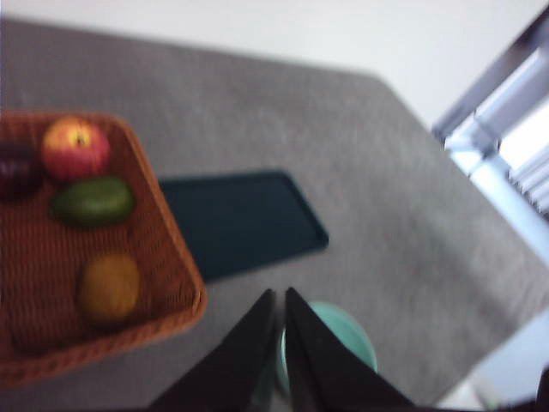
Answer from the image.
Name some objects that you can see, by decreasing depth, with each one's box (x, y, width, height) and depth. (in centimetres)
- dark green tray: [160, 171, 169, 111], 54.8 cm
- mint green cup: [276, 301, 101, 96], 47.0 cm
- red apple: [41, 118, 70, 64], 41.3 cm
- green avocado: [50, 177, 85, 50], 40.7 cm
- dark purple fruit: [0, 141, 45, 59], 39.0 cm
- orange fruit: [76, 253, 64, 74], 35.8 cm
- brown tray: [0, 112, 207, 275], 35.4 cm

